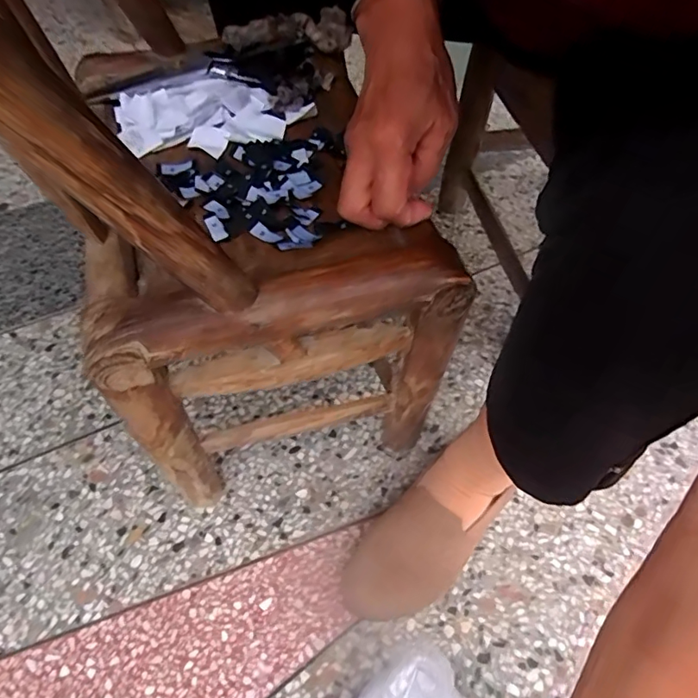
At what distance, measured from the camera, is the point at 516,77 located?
1.954ft

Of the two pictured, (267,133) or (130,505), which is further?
(130,505)

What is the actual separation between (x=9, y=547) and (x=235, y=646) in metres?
0.255

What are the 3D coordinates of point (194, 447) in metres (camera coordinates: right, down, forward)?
(-0.137, 0.087, 0.449)

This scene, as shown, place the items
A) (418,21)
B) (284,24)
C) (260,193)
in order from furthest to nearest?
(284,24), (260,193), (418,21)

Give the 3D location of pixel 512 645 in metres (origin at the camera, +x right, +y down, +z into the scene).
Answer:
(0.158, 0.286, 0.492)

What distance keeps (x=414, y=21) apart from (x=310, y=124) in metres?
0.156

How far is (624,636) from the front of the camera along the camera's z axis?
259 millimetres

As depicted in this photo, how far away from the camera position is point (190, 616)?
48.9cm

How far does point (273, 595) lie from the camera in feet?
1.656

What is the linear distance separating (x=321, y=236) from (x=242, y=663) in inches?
15.53

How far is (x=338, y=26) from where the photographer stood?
50.5 cm

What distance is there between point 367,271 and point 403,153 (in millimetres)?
80

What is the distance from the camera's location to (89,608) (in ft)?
1.599

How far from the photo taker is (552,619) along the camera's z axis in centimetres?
50.7

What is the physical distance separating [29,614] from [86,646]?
0.218 feet

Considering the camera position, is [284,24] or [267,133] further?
[284,24]

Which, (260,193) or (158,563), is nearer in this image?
(260,193)

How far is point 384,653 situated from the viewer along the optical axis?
1.589ft

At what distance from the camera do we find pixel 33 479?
559 millimetres

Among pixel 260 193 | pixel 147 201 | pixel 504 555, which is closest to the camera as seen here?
pixel 147 201

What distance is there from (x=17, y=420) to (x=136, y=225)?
49.2 cm

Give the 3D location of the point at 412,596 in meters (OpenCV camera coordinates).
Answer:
(0.059, 0.231, 0.475)
